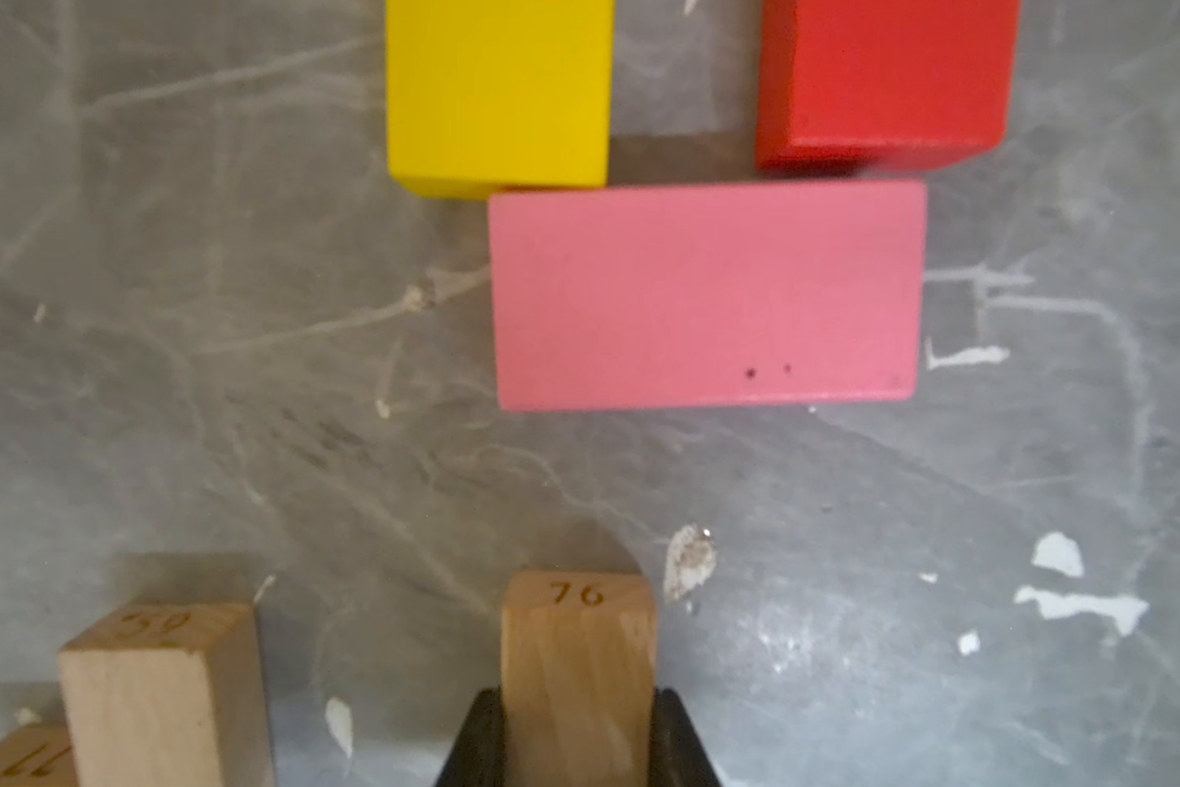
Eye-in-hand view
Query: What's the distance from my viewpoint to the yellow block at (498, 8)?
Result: 7.1 cm
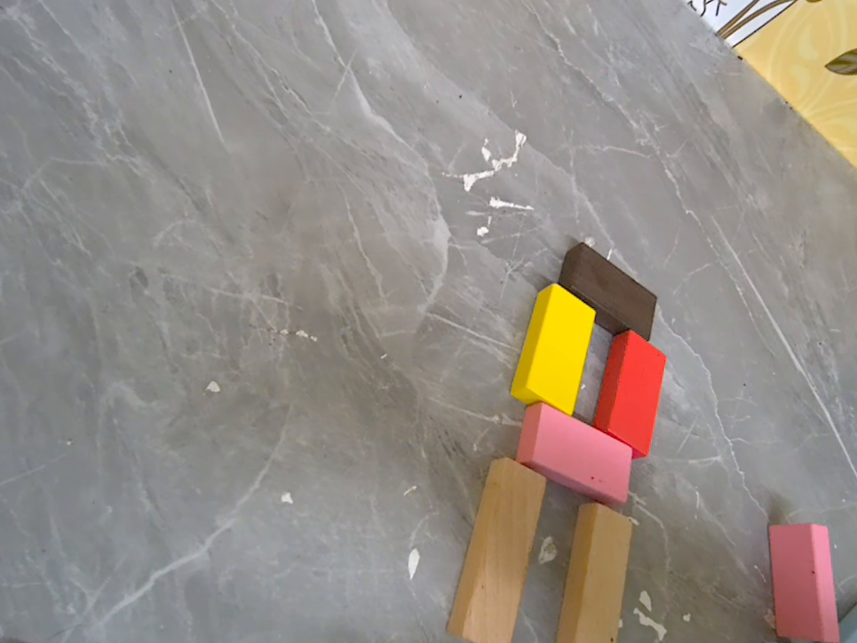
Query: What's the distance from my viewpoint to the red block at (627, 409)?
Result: 31.8 cm
